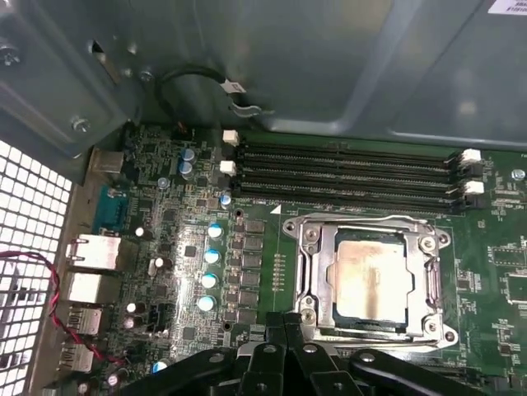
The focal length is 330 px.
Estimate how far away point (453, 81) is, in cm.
15.7
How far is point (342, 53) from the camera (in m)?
0.149
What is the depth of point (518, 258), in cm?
19.6
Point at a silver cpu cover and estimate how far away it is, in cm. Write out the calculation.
Location: (368, 275)
Edges: (297, 281), (440, 284)
Apparent span = √((440 - 297)² + (284 - 281)²) = 143 px
True span ≈ 8.2 cm
Depth = focal length · true span / apparent span = 330 · 8.2 / 143 = 18.9 cm
